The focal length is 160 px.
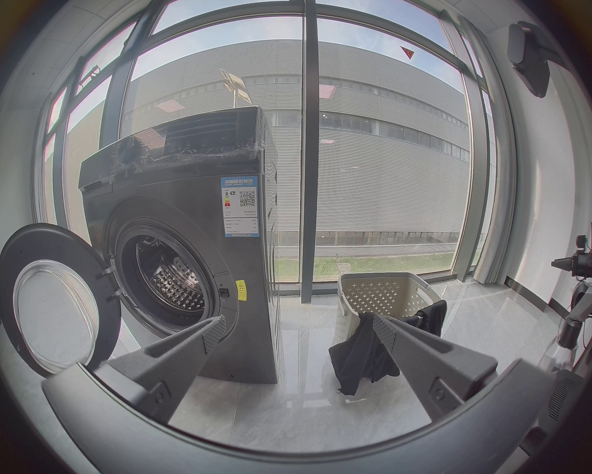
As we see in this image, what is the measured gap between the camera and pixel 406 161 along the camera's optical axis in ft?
2.902

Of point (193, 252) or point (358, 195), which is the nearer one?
point (193, 252)

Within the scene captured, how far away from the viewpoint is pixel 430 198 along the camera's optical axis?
3.186 feet

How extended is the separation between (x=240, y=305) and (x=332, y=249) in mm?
802

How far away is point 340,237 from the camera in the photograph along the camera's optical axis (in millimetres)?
1027

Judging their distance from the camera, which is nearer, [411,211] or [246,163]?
[246,163]

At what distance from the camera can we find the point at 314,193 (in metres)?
0.783

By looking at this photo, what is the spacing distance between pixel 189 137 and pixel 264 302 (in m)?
0.370

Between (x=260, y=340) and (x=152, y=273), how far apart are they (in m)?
0.435

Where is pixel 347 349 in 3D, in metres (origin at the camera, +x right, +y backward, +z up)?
(0.167, -0.438, -0.361)

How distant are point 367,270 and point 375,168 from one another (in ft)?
2.337

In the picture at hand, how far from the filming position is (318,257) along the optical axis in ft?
3.491

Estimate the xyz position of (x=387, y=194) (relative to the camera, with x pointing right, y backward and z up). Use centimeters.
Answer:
(60.5, -95.3, 27.9)

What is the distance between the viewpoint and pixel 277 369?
0.463 metres

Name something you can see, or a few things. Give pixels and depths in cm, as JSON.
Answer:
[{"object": "drum", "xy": [169, 281], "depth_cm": 47.8}, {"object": "dark grey washing machine", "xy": [185, 247], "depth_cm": 30.7}, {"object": "cream laundry basket", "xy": [385, 291], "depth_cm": 67.1}]

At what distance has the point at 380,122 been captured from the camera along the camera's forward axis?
804mm

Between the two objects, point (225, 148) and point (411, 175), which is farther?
point (411, 175)

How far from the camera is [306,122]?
26.53 inches
